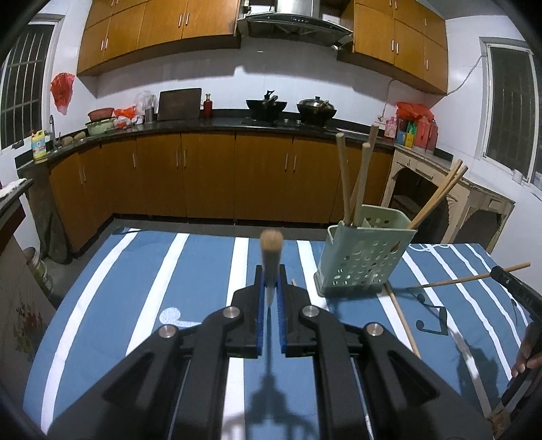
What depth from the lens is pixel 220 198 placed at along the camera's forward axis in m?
1.497

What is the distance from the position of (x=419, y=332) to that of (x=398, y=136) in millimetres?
1999

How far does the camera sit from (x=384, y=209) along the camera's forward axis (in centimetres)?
29.9

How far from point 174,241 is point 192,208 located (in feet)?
3.949

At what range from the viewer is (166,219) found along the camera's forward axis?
1.611 m

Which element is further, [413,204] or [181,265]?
[413,204]

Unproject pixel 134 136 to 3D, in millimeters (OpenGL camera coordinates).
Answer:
(-990, 616, -1184)

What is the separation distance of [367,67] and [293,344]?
221.1 centimetres

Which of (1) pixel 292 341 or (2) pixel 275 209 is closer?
(1) pixel 292 341

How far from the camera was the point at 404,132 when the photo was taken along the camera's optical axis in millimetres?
1600

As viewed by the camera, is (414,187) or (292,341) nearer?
(292,341)

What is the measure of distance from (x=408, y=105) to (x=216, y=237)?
223.6cm

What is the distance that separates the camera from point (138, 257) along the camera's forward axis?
13.71 inches

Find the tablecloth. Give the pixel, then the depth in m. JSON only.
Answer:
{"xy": [210, 264], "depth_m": 0.364}

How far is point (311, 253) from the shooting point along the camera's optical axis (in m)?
0.419

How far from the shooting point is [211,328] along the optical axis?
0.215 feet

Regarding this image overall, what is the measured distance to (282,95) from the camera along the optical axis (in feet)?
5.276

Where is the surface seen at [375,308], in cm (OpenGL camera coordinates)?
(18.1, -15.0, -30.1)
